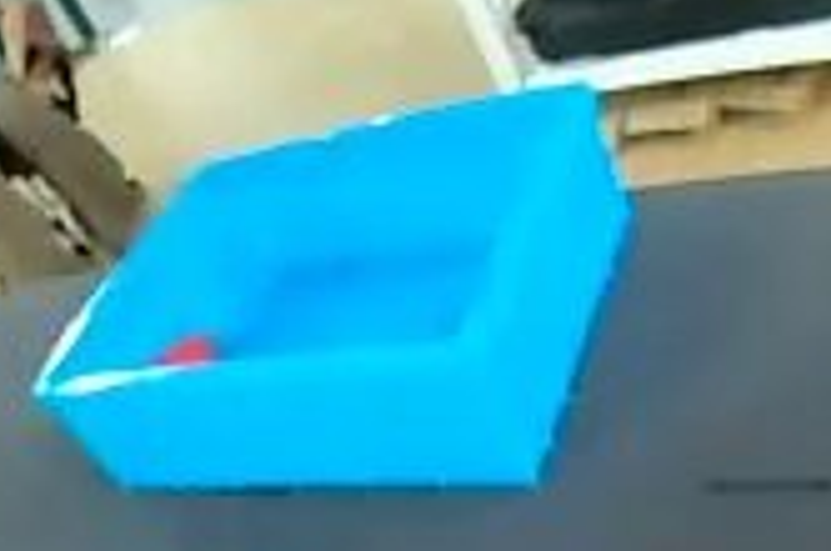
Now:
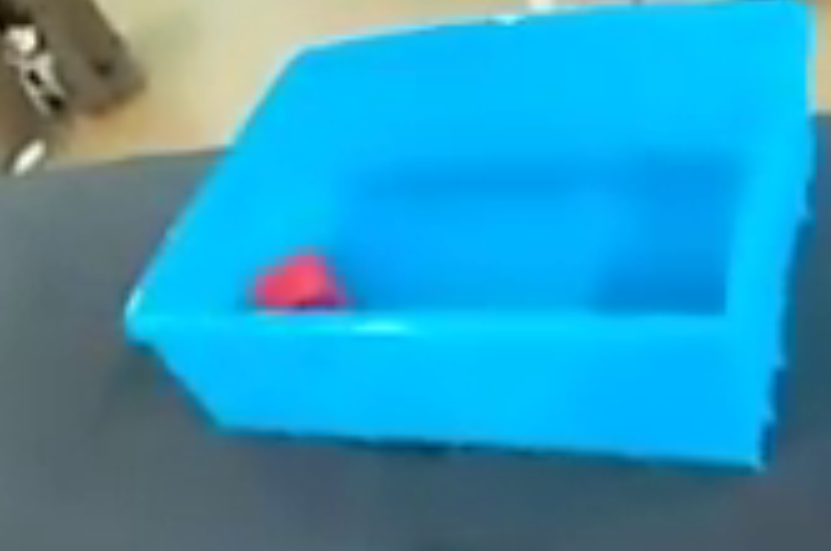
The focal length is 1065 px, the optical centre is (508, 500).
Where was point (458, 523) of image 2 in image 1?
[299, 550]
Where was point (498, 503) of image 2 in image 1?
[332, 532]
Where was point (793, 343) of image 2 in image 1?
[590, 381]
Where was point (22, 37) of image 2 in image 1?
[42, 184]
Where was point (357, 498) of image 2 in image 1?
[226, 537]
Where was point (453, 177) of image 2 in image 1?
[335, 272]
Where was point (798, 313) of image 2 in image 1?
[599, 356]
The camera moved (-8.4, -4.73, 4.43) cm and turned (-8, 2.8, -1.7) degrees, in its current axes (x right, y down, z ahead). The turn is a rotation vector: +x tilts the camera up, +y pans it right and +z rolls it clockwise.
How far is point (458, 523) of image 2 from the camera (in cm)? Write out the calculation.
Same point in image 1: (299, 550)
Lens distortion: small
With the camera's turn undone = (299, 550) rotated by (8, -2.8, 1.7) degrees = (244, 394)
Shift in x = 244 - 458 = -214 px
Pixels from centre = 244 - 508 = -264 px
Depth = (focal length × move right - pixels from centre × move ahead) / shift = (1065 × (-8.4) - (-264) × 4.43) / (-214) = (-8946 - (-1169.52)) / (-214) = -7776.48 / (-214) = 36.3 cm
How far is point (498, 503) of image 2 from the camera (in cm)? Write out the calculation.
Same point in image 1: (332, 532)
Lens distortion: small
With the camera's turn undone = (332, 532) rotated by (8, -2.8, 1.7) degrees = (278, 376)
Shift in x = 278 - 498 = -220 px
Pixels from centre = 278 - 508 = -230 px
Depth = (focal length × move right - pixels from centre × move ahead) / shift = (1065 × (-8.4) - (-230) × 4.43) / (-220) = (-8946 - (-1018.9)) / (-220) = -7927.1 / (-220) = 36.0 cm
